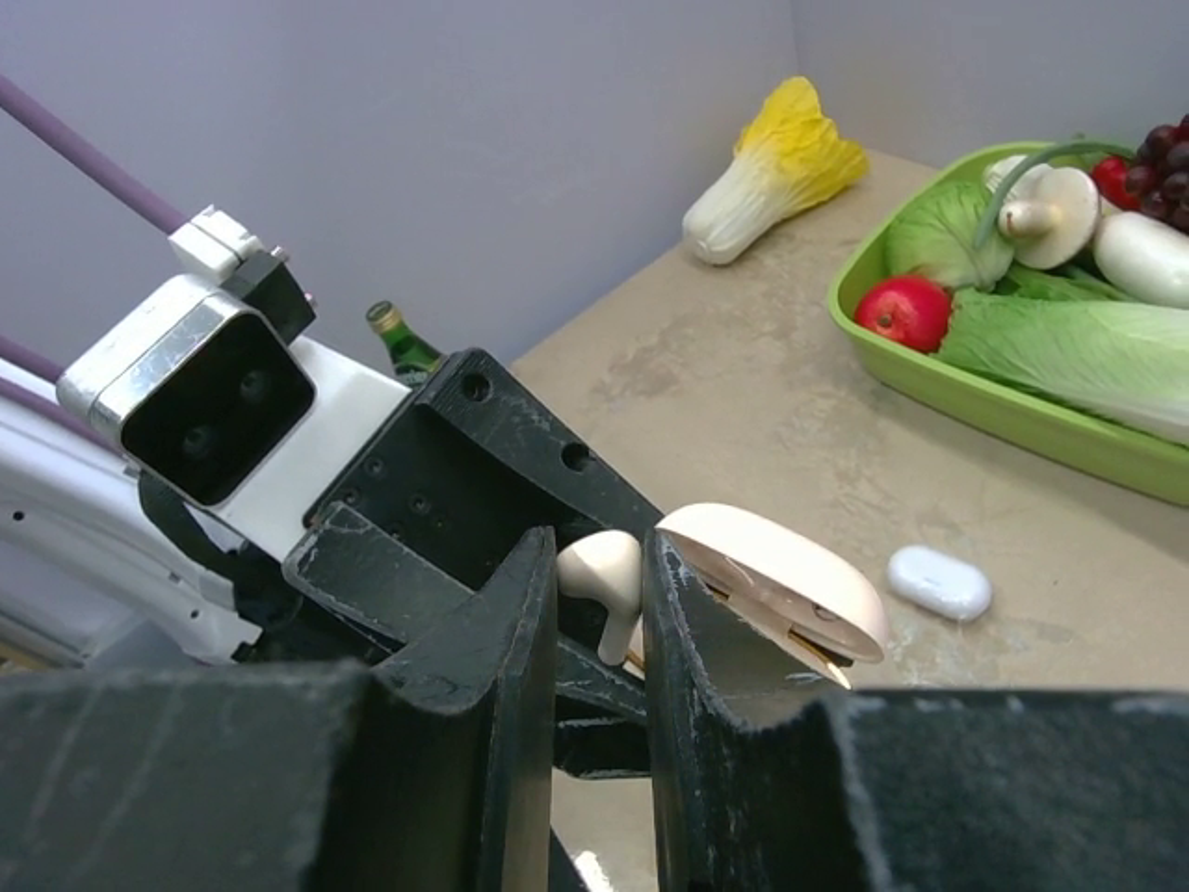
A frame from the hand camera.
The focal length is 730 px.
Q1. Please check if the white capsule's width goes beyond 20 mm.
A1. yes

Q2. distance camera the earbud
A2. Roughly 139 mm from the viewpoint.

